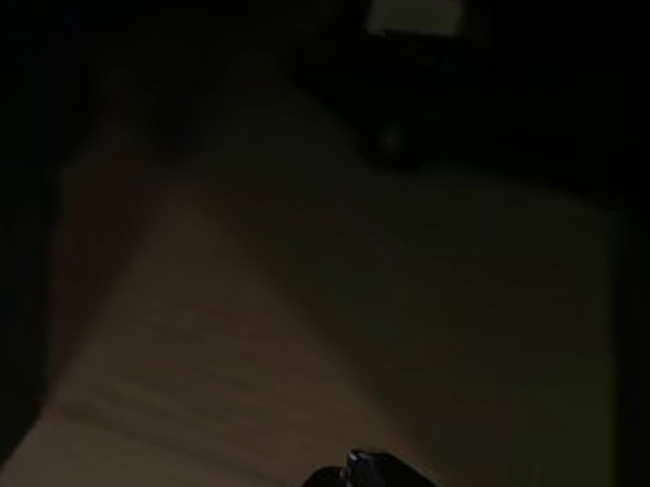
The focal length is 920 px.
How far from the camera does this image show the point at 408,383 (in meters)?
0.89

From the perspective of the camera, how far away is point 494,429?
2.847ft

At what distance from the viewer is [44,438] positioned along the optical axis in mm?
742

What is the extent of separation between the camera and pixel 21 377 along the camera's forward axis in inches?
27.75

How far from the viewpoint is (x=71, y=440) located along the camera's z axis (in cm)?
74.7

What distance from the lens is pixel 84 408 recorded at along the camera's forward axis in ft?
2.55

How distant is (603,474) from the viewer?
33.72 inches

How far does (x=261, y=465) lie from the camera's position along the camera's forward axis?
77.4 centimetres

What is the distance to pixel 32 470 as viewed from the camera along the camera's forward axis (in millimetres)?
711
